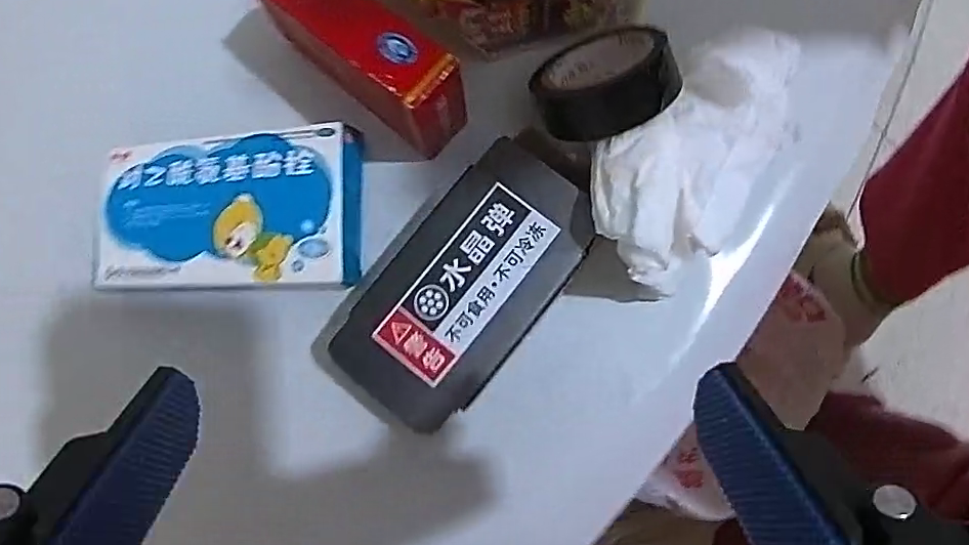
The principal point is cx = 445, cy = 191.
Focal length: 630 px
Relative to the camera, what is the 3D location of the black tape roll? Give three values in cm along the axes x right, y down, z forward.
5.3, -3.6, 20.0

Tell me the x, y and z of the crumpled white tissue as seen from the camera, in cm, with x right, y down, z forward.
8.9, -1.5, 20.9

